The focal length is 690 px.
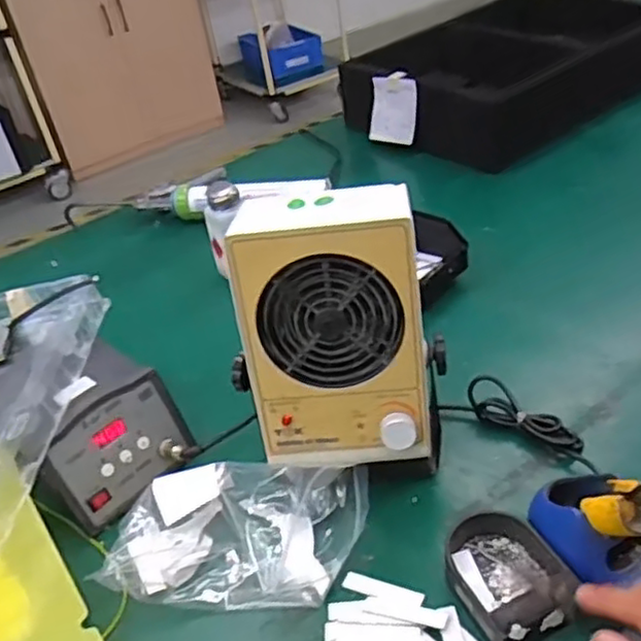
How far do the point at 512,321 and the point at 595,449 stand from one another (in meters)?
0.183

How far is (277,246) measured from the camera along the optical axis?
0.512m

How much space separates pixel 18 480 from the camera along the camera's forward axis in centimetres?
52.7

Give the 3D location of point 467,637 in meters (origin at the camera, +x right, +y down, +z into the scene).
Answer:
(0.106, 0.227, 0.487)

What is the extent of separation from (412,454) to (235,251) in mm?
220

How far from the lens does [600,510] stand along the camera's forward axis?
466mm

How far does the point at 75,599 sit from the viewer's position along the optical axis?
1.559ft

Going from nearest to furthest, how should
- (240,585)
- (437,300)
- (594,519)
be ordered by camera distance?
(594,519)
(240,585)
(437,300)

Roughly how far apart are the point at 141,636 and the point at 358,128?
2.953 ft

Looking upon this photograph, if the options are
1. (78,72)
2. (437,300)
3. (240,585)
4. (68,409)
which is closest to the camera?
(240,585)

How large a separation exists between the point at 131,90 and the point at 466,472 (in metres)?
2.504

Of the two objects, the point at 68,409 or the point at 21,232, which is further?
the point at 21,232

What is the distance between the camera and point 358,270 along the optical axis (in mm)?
516

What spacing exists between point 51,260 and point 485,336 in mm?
654

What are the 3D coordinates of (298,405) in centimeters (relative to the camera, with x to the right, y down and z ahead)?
(-1.7, 6.9, 56.1)

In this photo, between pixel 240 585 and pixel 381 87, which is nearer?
pixel 240 585

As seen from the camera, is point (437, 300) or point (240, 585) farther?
point (437, 300)

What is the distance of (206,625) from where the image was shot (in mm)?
530

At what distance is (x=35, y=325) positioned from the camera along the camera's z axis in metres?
0.718

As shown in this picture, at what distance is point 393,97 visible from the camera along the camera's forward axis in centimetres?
110.5

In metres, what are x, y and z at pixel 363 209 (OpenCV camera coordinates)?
(0.032, -0.083, 0.520)

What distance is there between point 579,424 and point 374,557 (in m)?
0.231

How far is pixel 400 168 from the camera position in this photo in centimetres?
115.4
